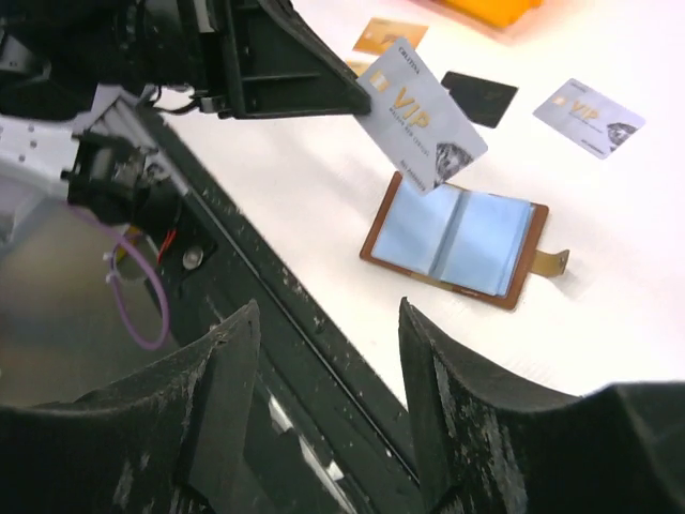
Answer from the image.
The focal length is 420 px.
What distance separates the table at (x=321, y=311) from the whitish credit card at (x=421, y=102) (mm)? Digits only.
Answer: 255
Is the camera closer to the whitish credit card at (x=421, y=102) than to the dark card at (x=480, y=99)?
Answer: yes
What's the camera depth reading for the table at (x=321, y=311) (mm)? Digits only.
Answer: 447
